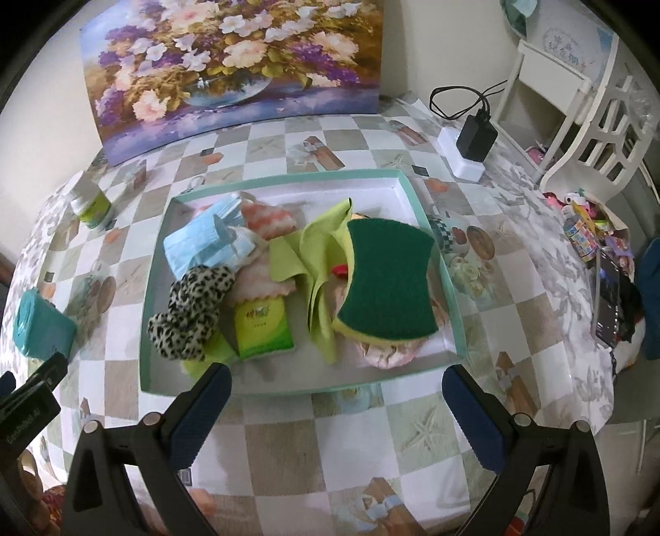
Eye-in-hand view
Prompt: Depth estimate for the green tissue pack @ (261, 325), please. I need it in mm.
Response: 199 mm

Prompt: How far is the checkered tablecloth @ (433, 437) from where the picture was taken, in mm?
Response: 185 mm

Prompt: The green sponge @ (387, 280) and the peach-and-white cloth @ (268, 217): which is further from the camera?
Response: the peach-and-white cloth

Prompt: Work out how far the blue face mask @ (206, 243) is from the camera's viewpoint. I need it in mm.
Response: 197 mm

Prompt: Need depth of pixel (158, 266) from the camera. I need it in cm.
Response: 22.5 cm

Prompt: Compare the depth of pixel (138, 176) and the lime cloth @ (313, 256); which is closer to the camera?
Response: the lime cloth @ (313, 256)

